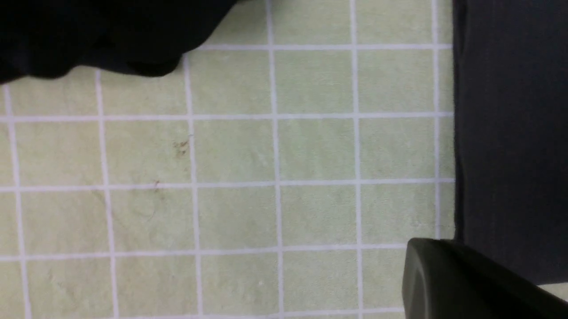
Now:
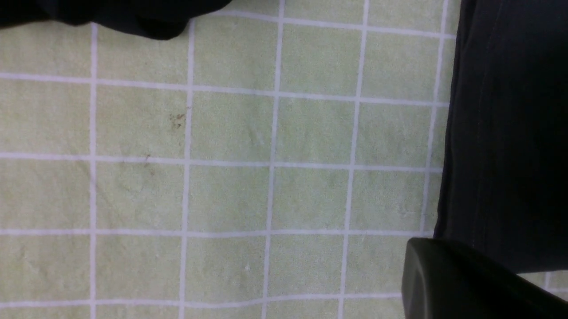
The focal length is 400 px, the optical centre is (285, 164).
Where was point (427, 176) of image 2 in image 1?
[437, 186]
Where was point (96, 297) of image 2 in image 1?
[120, 315]
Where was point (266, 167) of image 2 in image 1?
[271, 186]
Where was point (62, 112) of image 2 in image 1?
[76, 147]
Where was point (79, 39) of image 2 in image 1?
[84, 82]
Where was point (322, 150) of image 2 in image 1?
[324, 167]
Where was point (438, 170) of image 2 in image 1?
[449, 180]
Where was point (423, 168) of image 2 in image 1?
[432, 178]
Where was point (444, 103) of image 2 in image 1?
[447, 113]
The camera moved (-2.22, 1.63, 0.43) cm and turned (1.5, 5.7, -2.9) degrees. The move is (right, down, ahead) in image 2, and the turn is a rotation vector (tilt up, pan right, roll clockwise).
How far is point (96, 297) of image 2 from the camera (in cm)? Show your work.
In image 1: (120, 315)
Lens distortion: small
Corrected for the turn = (120, 315) rotated by (-1.5, -5.7, 2.9) degrees = (61, 325)
Parallax in x = 61 - 96 = -35 px
Pixels from centre = 61 - 285 = -224 px
Depth = (focal length * move right - pixels from centre * move ahead) / parallax = (400 * (-2.22) - (-224) * 0.43) / (-35) = (-888 - (-96.32)) / (-35) = -791.68 / (-35) = 22.6 cm
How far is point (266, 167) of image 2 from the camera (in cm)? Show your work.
In image 1: (271, 186)
Lens distortion: small
Corrected for the turn = (271, 186) rotated by (-1.5, -5.7, 2.9) degrees = (229, 195)
Parallax in x = 229 - 266 = -37 px
Pixels from centre = 229 - 285 = -56 px
Depth = (focal length * move right - pixels from centre * move ahead) / parallax = (400 * (-2.22) - (-56) * 0.43) / (-37) = (-888 - (-24.08)) / (-37) = -863.92 / (-37) = 23.3 cm
